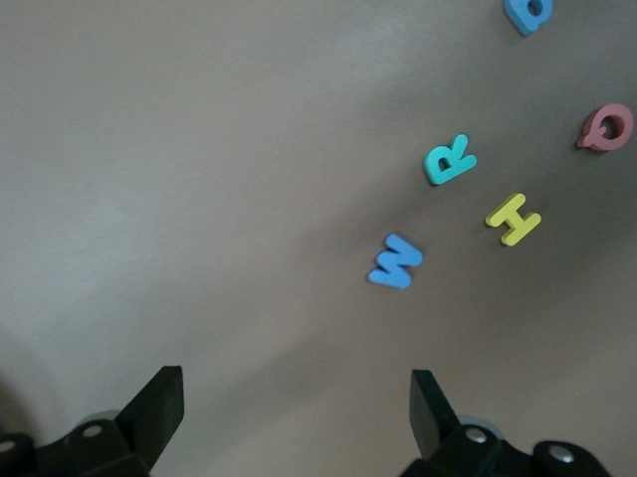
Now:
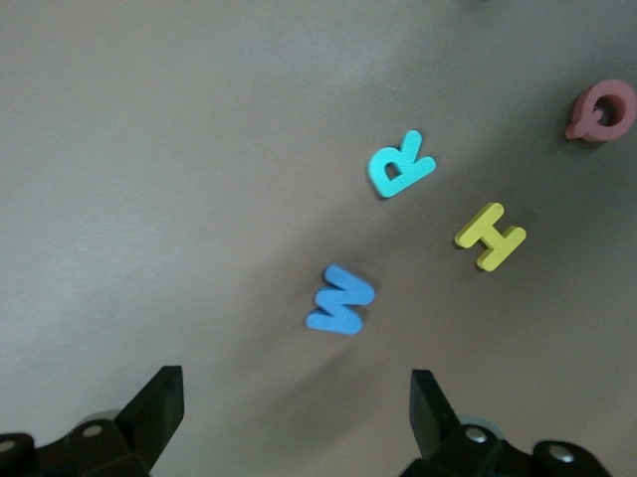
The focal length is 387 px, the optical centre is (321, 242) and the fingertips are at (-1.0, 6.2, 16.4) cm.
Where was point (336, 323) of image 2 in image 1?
[391, 278]
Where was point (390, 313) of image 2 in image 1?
[433, 274]
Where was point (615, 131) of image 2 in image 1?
[615, 143]
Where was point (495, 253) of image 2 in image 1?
[515, 232]
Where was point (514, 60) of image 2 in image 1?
[541, 83]
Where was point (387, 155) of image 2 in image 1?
[441, 152]
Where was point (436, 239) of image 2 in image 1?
[471, 219]
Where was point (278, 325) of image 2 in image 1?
[346, 278]
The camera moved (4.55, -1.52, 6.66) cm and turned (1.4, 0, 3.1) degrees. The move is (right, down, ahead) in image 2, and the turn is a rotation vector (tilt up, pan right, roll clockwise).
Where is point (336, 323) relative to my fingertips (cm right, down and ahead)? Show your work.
Match in image 1: (391, 278)
Lens distortion: small
Corrected for the turn = (391, 278) rotated by (-1.4, 0, -3.1) degrees = (393, 284)
Parallax in x = 393 - 336 = 57 px
Pixels from centre = 393 - 321 = 72 px
Depth = (focal length * move right - pixels from centre * move ahead) / parallax = (387 * 4.55 - 72 * 6.66) / 57 = (1760.85 - 479.52) / 57 = 1281.33 / 57 = 22.5 cm
Right of the camera = (x - centre x) * depth / focal length = (336 - 321) * 22.5 / 387 = 0.9 cm
Down from the camera = (y - centre y) * depth / focal length = (323 - 242) * 22.5 / 387 = 4.7 cm
From the fingertips = (right, down, depth) - fingertips = (0.9, 4.7, 22.5) - (-1.0, 6.2, 16.4) = (1.9, -1.5, 6.1) cm
Is that point where the fingertips would close? no
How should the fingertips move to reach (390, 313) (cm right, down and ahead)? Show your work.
Match in image 1: (433, 274)
Lens distortion: small
Corrected for the turn = (433, 274) rotated by (-1.4, 0, -3.1) degrees = (435, 277)
Parallax in x = 435 - 390 = 45 px
Pixels from centre = 435 - 321 = 114 px
Depth = (focal length * move right - pixels from centre * move ahead) / parallax = (387 * 4.55 - 114 * 6.66) / 45 = (1760.85 - 759.24) / 45 = 1001.61 / 45 = 22.3 cm
Right of the camera = (x - centre x) * depth / focal length = (390 - 321) * 22.3 / 387 = 4.0 cm
Down from the camera = (y - centre y) * depth / focal length = (313 - 242) * 22.3 / 387 = 4.1 cm
From the fingertips = (right, down, depth) - fingertips = (4.0, 4.1, 22.3) - (-1.0, 6.2, 16.4) = (5.0, -2.1, 5.9) cm
Is that point where the fingertips would close? no
